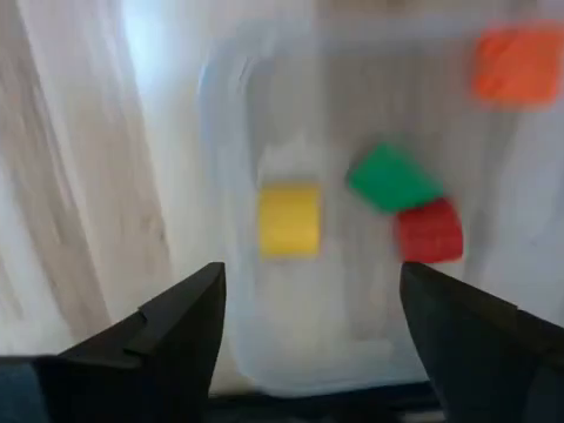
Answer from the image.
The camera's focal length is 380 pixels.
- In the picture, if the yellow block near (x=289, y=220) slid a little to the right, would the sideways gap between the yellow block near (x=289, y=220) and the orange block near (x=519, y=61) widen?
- No.
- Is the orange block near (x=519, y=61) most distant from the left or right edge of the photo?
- Left.
